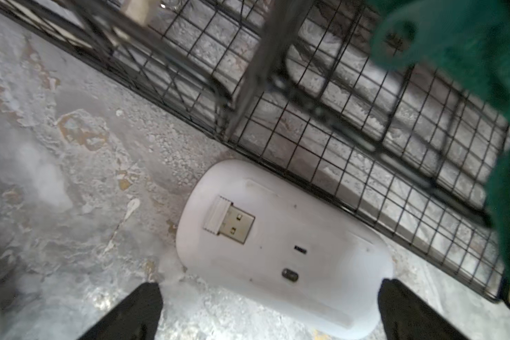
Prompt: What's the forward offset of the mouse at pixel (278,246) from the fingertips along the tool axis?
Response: 0.5 inches.

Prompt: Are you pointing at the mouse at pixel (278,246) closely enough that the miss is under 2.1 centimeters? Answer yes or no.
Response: Yes.

